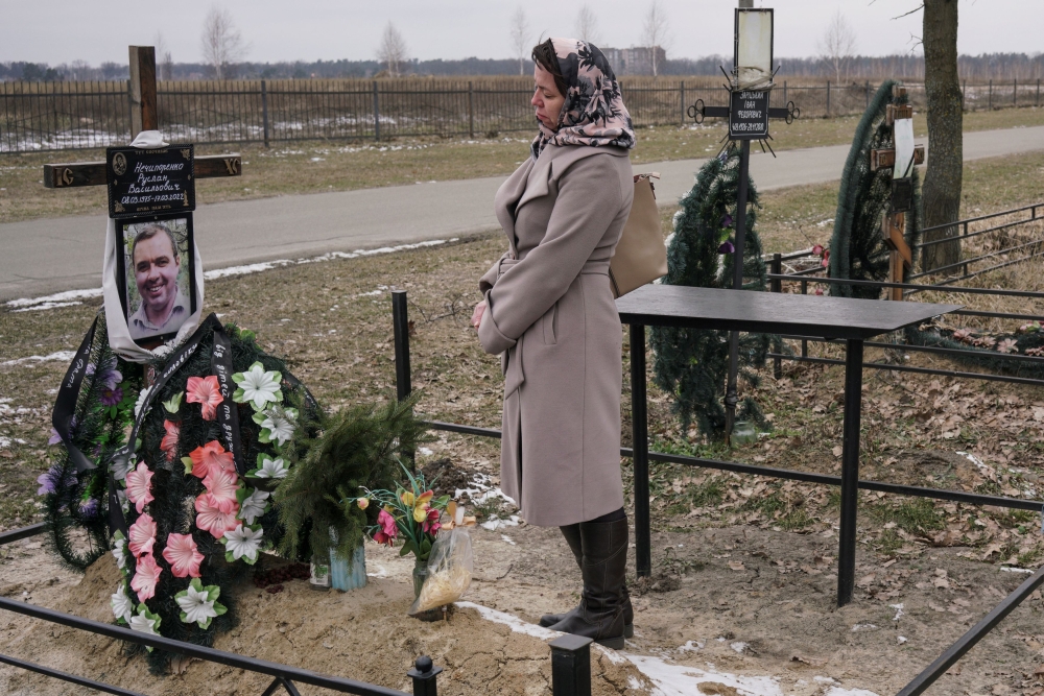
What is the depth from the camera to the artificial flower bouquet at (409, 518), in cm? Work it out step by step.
Opposite edges: (361, 488), (440, 528)
Actual span parallel to the image plane ≈ 27.7 cm
Span in pixels = √((440 − 361)² + (528 − 488)²) = 89 px
Focal length ≈ 1050 px
Depth = focal length × actual span ÷ span in pixels = 1050 × 27.7 ÷ 89 = 326.8 cm
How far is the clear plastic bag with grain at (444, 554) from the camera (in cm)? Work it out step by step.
Opposite edges: (456, 506), (416, 614)
Actual span parallel to the image plane ≈ 35.5 cm
Span in pixels = √((456 − 416)² + (614 − 506)²) = 115 px
Depth = focal length × actual span ÷ span in pixels = 1050 × 35.5 ÷ 115 = 324.1 cm
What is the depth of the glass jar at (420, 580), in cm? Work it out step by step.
Opposite edges: (421, 560), (416, 597)
Actual span parallel to the image plane ≈ 11.5 cm
Span in pixels = √((421 − 416)² + (597 − 560)²) = 37 px
Depth = focal length × actual span ÷ span in pixels = 1050 × 11.5 ÷ 37 = 326.4 cm
